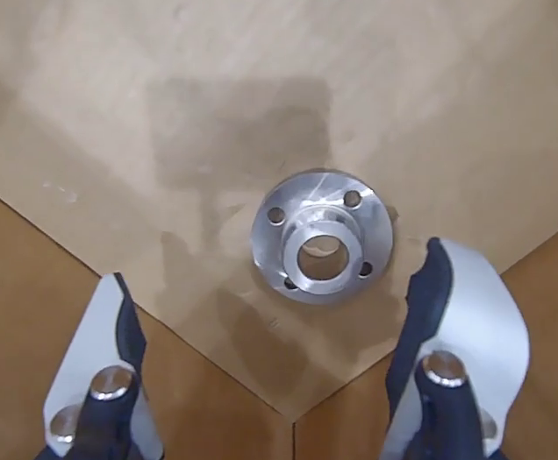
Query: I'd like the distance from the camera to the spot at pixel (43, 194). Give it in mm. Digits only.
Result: 177
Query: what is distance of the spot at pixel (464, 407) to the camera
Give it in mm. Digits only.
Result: 74
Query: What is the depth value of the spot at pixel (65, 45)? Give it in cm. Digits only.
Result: 15.6
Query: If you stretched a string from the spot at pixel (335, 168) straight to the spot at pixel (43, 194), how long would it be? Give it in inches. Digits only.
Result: 4.8
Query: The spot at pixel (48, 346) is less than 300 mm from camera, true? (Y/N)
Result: Y
